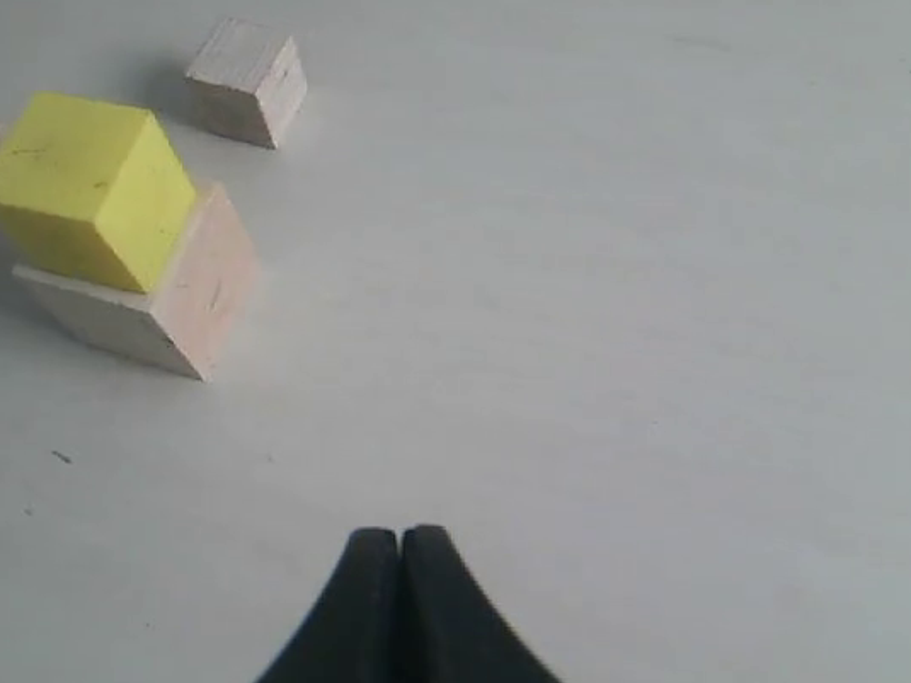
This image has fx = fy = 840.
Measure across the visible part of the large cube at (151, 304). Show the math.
Physical size ≈ 10.6 cm
Edges: (77, 337), (254, 260)
Size in the image = √((254 - 77)² + (337 - 260)²) = 193 px
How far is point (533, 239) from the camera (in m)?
0.476
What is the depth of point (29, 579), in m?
0.428
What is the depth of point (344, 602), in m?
0.094
